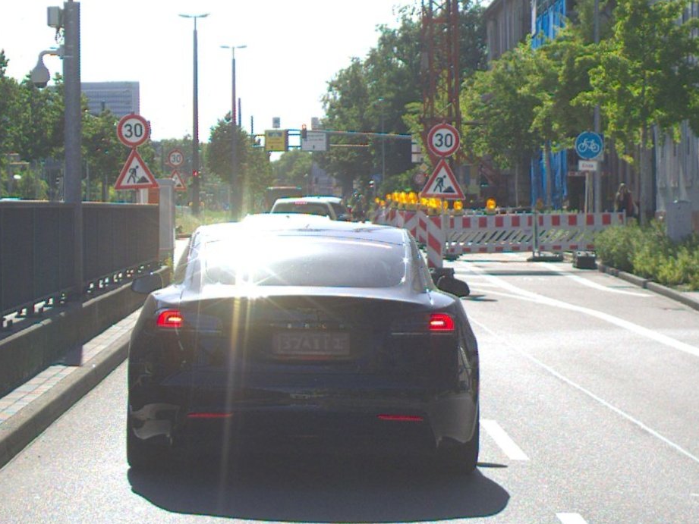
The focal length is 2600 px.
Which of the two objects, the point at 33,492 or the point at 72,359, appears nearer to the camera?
the point at 33,492

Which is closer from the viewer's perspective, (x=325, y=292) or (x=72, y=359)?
(x=325, y=292)

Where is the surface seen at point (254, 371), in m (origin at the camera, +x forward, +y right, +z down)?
(13.54, -0.50, 0.56)

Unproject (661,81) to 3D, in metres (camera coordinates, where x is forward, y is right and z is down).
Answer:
(55.56, 6.66, -3.84)

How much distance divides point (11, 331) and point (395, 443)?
700 centimetres

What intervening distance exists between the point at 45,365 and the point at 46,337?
0.71ft

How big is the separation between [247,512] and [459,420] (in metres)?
1.33

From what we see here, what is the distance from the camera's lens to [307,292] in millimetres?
13722

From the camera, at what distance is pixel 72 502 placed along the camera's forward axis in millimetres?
13237

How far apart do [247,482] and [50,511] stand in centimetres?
179

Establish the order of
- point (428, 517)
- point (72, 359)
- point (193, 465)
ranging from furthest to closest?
point (72, 359) → point (193, 465) → point (428, 517)

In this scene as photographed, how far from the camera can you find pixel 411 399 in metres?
13.5

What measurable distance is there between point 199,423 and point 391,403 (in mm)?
1087

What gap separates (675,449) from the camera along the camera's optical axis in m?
17.0

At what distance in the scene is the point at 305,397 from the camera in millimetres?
13469

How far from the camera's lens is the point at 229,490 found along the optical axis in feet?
45.5

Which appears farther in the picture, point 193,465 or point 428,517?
point 193,465

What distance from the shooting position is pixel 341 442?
13.5m

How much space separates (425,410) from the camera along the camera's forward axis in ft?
44.2

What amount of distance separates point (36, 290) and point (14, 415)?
4535 mm

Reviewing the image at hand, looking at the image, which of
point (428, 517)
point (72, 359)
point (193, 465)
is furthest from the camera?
point (72, 359)

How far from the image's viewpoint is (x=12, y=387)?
17.6 m

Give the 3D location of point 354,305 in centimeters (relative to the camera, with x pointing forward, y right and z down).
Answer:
(1357, 3, 22)
